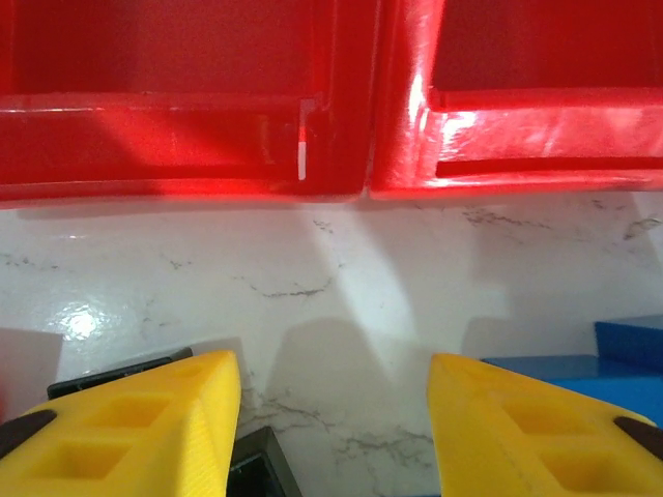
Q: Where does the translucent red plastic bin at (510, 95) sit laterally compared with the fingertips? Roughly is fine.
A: Probably 0.04 metres right.
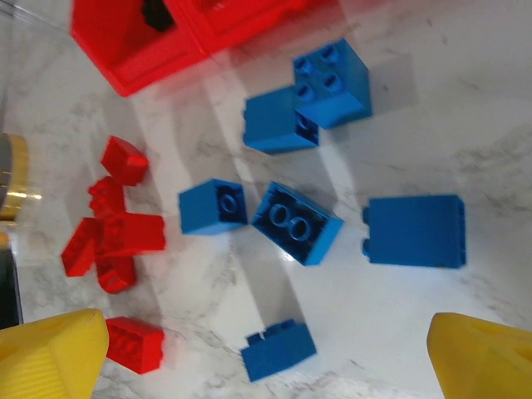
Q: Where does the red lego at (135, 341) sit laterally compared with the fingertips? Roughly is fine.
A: Probably 0.11 metres left.
